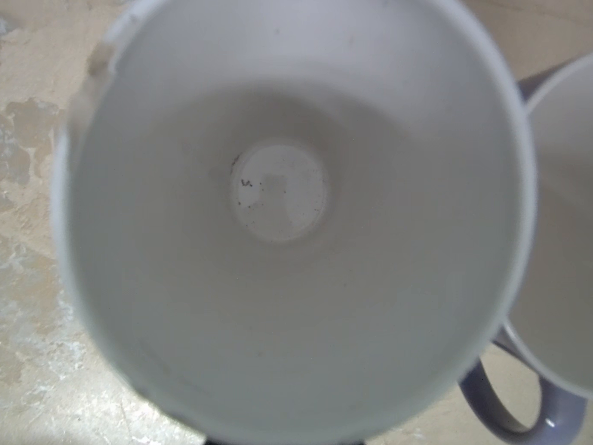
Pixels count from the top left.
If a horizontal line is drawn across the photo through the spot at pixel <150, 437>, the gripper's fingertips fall above it.
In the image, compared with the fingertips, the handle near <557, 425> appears lower.
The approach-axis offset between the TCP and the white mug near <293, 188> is 72 millimeters.
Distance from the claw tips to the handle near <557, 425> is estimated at 90 millimeters.
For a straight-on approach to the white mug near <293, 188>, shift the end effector 8 millimeters to the right and 26 millimeters up.
